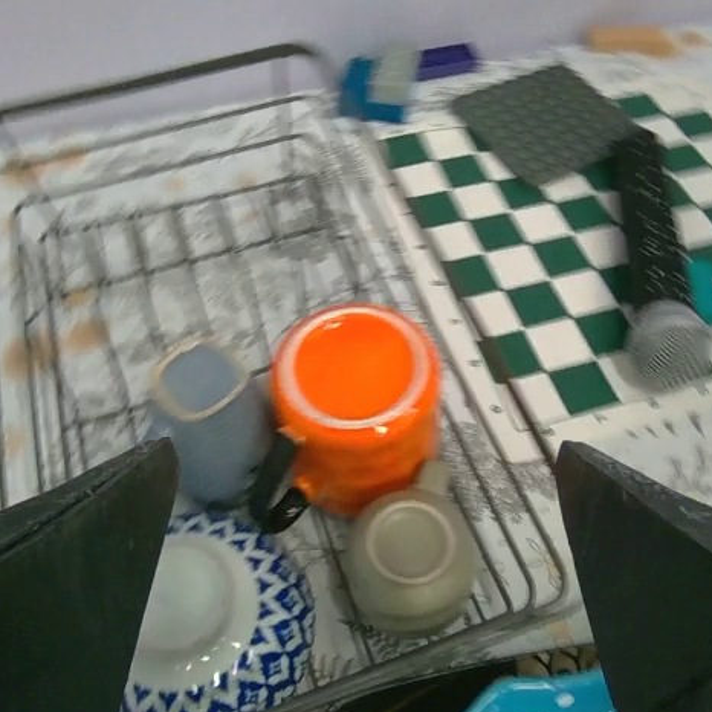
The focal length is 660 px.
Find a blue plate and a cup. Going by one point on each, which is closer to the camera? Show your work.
Blue plate: pixel (563, 703), depth ≈ 27.2 cm
Cup: pixel (211, 416), depth ≈ 30.3 cm
Comparison: 27.2 < 30.3
Answer: blue plate
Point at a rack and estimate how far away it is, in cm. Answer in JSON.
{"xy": [139, 236], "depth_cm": 51.6}
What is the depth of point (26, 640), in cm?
8.7
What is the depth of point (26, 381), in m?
0.443
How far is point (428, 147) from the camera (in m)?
0.570
